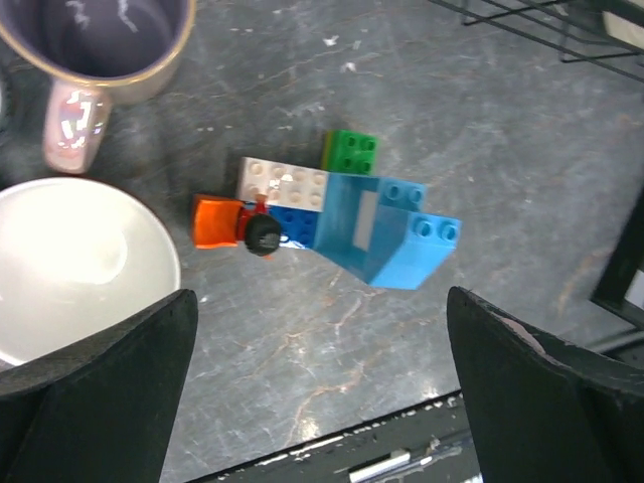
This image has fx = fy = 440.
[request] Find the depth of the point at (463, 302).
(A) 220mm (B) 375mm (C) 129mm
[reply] C
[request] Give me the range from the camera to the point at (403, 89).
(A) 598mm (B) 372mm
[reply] B
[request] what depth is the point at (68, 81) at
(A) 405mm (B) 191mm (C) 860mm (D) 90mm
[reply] B
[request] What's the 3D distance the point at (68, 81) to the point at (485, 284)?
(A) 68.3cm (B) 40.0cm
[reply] B
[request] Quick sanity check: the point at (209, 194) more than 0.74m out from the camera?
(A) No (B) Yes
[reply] A
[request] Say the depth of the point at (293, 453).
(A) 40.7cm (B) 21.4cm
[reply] A
